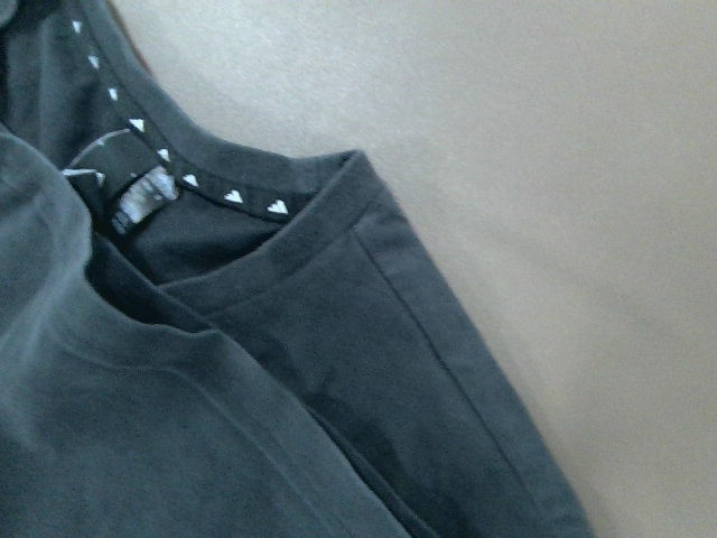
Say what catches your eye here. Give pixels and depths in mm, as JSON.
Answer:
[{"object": "neckband", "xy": [191, 178], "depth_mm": 201}]

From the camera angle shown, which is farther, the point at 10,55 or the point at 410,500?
the point at 10,55

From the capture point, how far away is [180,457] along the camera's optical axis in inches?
7.35

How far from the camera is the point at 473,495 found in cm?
16.6

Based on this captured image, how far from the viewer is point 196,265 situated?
19.8 cm

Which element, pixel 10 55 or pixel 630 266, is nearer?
pixel 630 266

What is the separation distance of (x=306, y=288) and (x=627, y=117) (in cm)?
12.4

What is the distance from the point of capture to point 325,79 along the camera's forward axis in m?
0.200

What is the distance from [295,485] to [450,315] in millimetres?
78

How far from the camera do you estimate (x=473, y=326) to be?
173 millimetres

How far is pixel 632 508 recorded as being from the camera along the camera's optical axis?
15.8 centimetres

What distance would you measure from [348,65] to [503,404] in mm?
135

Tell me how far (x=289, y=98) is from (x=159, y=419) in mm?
131

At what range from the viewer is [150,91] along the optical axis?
0.695 ft

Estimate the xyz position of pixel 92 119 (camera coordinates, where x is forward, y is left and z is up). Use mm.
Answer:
(222, 115, 63)

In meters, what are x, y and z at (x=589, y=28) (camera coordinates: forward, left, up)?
(0.180, -0.080, 0.083)

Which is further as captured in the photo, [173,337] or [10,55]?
[10,55]

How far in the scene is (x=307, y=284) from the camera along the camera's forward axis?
18.4 centimetres
